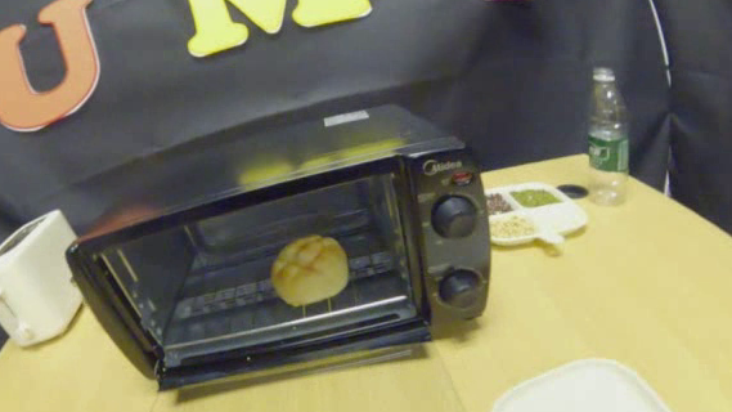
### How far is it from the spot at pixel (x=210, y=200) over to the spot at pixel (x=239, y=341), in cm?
Around 16.0 centimeters, point to point.

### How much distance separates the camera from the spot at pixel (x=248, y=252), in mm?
Approximately 492 millimeters.

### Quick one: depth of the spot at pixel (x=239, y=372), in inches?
Somewhere near 13.2 inches.

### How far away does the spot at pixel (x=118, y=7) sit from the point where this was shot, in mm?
Approximately 617 millimeters.

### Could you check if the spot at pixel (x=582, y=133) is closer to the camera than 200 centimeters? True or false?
True

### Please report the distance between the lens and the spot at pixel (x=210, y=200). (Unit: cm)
Looks like 29.4 centimeters.

